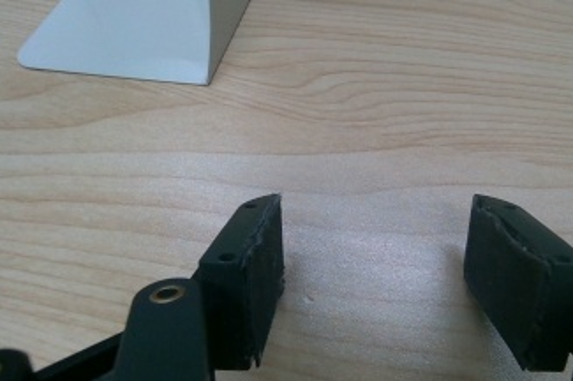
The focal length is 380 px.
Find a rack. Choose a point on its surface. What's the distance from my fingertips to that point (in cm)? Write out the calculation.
Where the fingertips would meet: at (373, 234), depth ≈ 11.2 cm
Rack: at (136, 36), depth ≈ 16.3 cm
Forward = object depth - fingertip depth = 16.3 - 11.2 = 5.1 cm
Right of the fingertips ≈ -9.7 cm
Down from the fingertips ≈ -8.2 cm
Straight-line distance = √(forward² + right² + down²) = √(5.1² + (-9.7)² + (-8.2)²) = 13.7 cm
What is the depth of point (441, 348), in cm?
9.9
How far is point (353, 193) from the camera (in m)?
0.122
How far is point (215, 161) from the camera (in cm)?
13.0
